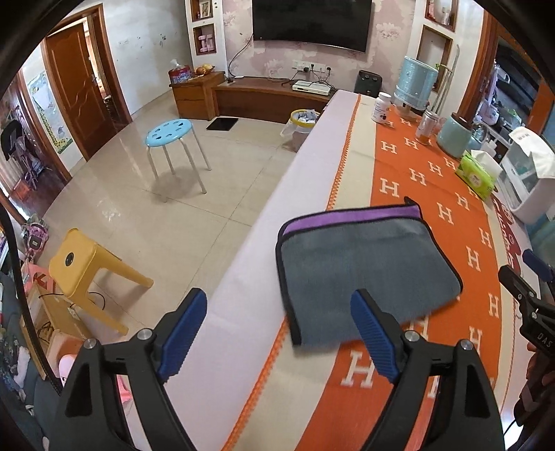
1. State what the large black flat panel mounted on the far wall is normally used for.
It is normally used for watching shows and videos.
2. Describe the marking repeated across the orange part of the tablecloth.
White letter H shapes
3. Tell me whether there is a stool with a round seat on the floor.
Yes, there is.
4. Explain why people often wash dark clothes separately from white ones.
Dye from dark clothes can run in the wash and stain the white ones.
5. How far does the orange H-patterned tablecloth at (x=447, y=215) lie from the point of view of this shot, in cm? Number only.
35.7
